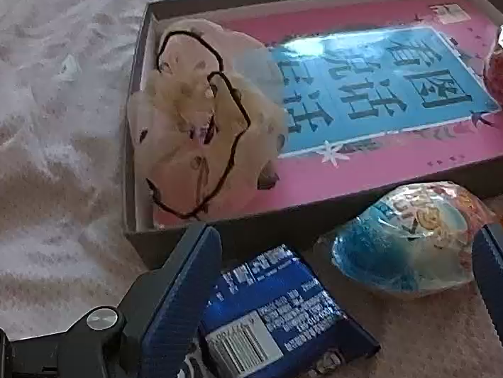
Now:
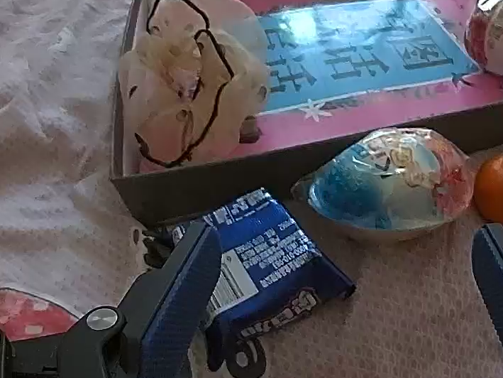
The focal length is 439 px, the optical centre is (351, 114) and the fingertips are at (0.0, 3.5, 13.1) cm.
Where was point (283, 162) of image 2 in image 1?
[304, 216]
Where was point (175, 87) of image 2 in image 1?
[187, 128]
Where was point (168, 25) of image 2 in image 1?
[179, 63]
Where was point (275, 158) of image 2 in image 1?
[296, 212]
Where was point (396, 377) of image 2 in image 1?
out of view
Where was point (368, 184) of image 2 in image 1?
[395, 246]
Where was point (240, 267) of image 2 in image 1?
[264, 329]
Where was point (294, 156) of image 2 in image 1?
[315, 211]
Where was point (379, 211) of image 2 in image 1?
[405, 273]
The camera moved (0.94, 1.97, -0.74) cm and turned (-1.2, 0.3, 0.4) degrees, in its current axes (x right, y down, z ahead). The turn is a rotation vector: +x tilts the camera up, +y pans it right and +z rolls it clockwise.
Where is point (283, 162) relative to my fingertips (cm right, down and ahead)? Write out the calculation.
Same point in image 1: (304, 216)
Lens distortion: small
With the camera's turn undone = (304, 216) rotated by (1.2, -0.3, -0.4) degrees = (303, 207)
Disparity in y = 207 - 162 = 45 px
Pixels from centre = 207 - 114 = 93 px
Depth = (focal length × move down - pixels from centre × move ahead) / disparity = (439 × 1.97 - 93 × (-0.74)) / 45 = (864.83 - (-68.82)) / 45 = 933.65 / 45 = 20.7 cm
Right of the camera = (x - centre x) × depth / focal length = (283 - 351) × 20.7 / 439 = -3.2 cm
Down from the camera = (y - centre y) × depth / focal length = (162 - 114) × 20.7 / 439 = 2.3 cm
From the fingertips = (right, down, depth) - fingertips = (-3.2, 2.3, 20.7) - (0.0, 3.5, 13.1) = (-3.2, -1.2, 7.6) cm
Would closing now pinch that exact spot? no
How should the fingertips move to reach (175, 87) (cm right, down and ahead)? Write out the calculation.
Same point in image 1: (187, 128)
Lens distortion: too large to triangulate
Estimated depth ≈ 22.0 cm
Right of the camera ≈ -9.3 cm
Down from the camera ≈ -1.5 cm
From the fingertips = (right, down, depth) - fingertips = (-9.3, -1.5, 22.0) - (0.0, 3.5, 13.1) = (-9.3, -5.0, 8.9) cm
Would closing now pinch that exact spot? no
